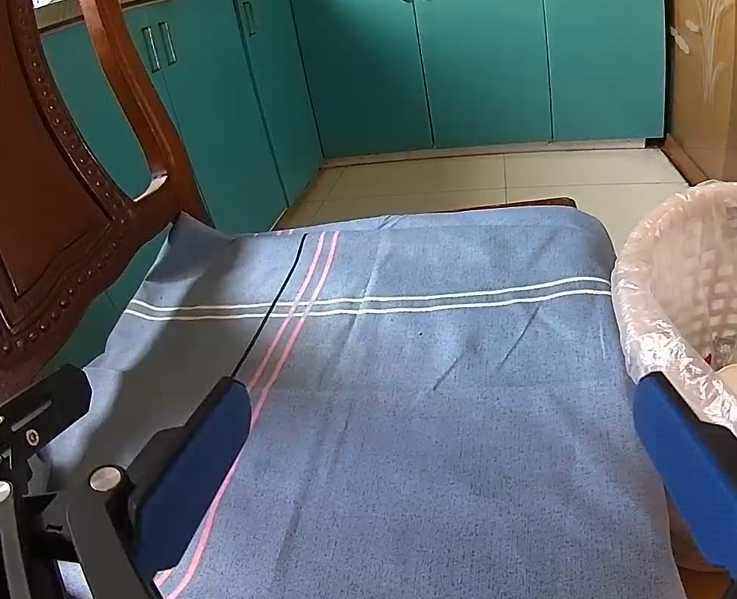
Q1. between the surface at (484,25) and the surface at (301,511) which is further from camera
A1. the surface at (484,25)

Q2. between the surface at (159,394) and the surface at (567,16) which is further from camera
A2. the surface at (567,16)

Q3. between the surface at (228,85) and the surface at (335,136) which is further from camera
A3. the surface at (335,136)

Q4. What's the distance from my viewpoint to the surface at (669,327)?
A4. 18.3 centimeters

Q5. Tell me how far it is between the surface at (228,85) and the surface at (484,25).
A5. 81.6 centimeters

